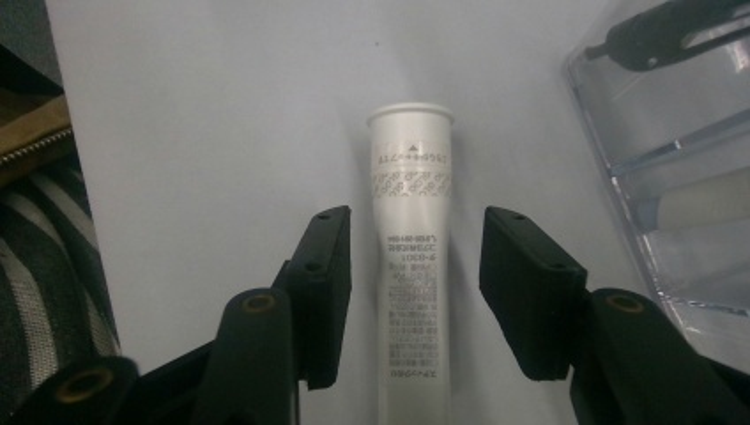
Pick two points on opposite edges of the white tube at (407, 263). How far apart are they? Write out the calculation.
Real size ≈ 1.8 cm
Edge pixels: (381, 263), (446, 263)
Apparent size = 446 − 381 = 65 px
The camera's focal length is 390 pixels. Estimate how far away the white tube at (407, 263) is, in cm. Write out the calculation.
Distance = focal length × real size / apparent size = 390 × 1.8 / 65 = 10.8 cm
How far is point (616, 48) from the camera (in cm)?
11.4
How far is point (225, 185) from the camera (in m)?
0.135
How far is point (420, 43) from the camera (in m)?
0.135
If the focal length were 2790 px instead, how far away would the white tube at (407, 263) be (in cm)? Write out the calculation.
Distance = focal length × real size / apparent size = 2790 × 1.8 / 65 = 77.3 cm
